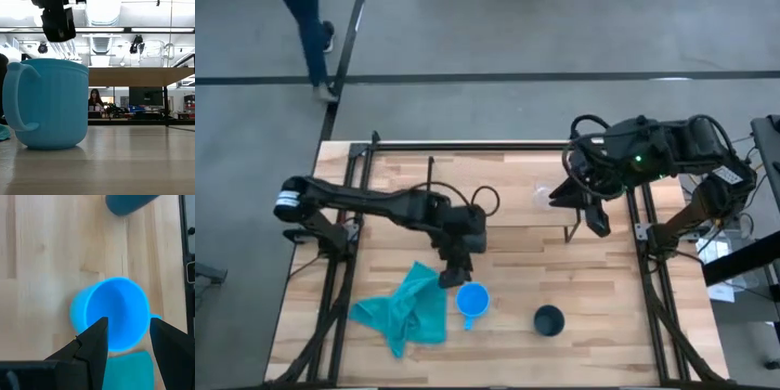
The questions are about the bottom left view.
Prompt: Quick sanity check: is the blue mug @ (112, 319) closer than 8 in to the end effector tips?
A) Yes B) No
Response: A

